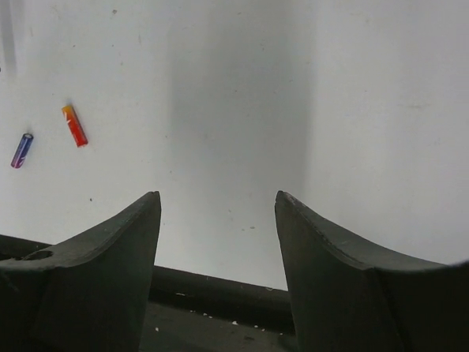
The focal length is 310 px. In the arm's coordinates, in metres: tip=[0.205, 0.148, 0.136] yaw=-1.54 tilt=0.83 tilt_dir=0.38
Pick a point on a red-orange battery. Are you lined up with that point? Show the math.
Red-orange battery: at (71, 118)
Going straight down, the gripper lands at: (269, 168)
Offset right in the picture ~ -0.198 m
Offset up in the picture ~ 0.045 m
Picture right, in the arm's axes = (cos(yaw), sin(yaw)) = (cos(-1.54), sin(-1.54)) = (0.031, -1.000)
Picture up, in the arm's axes = (-sin(yaw), cos(yaw)) = (1.000, 0.031)
Move = offset right * picture right + offset up * picture up = -0.198 * (0.031, -1.000) + 0.045 * (1.000, 0.031) = (0.039, 0.199) m
New position = tip + move = (0.205, 0.148) + (0.039, 0.199) = (0.244, 0.347) m
Length of the move = sqrt(0.039**2 + 0.199**2) = 0.203 m
Lined up (within 0.02 m)? 0.203 >= 0.02, so no
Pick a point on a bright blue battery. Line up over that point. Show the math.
Bright blue battery: at (28, 138)
Going straight down, the gripper lands at: (269, 168)
Offset right in the picture ~ -0.261 m
Offset up in the picture ~ 0.025 m
Picture right, in the arm's axes = (cos(yaw), sin(yaw)) = (cos(-1.54), sin(-1.54)) = (0.031, -1.000)
Picture up, in the arm's axes = (-sin(yaw), cos(yaw)) = (1.000, 0.031)
Move = offset right * picture right + offset up * picture up = -0.261 * (0.031, -1.000) + 0.025 * (1.000, 0.031) = (0.017, 0.262) m
New position = tip + move = (0.205, 0.148) + (0.017, 0.262) = (0.222, 0.410) m
Length of the move = sqrt(0.017**2 + 0.262**2) = 0.263 m
Lined up before the move (within 0.02 m)? 0.263 >= 0.02, so no
